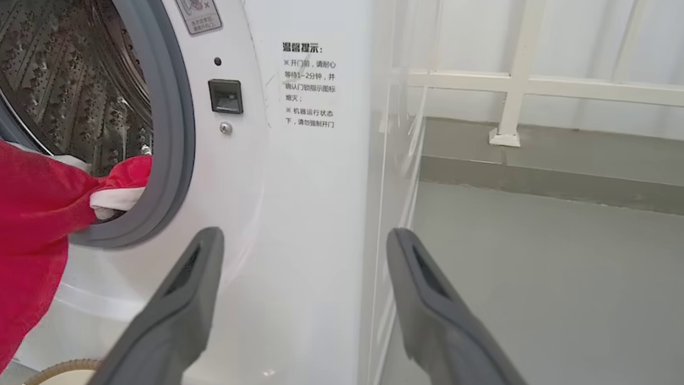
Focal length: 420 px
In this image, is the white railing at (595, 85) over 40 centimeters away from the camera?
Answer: yes
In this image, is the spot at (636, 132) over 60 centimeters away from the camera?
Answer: yes
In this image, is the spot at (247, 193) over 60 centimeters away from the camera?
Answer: no
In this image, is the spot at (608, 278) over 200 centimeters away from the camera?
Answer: no
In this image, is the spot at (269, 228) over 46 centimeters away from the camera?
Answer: no
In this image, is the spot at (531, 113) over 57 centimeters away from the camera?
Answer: yes
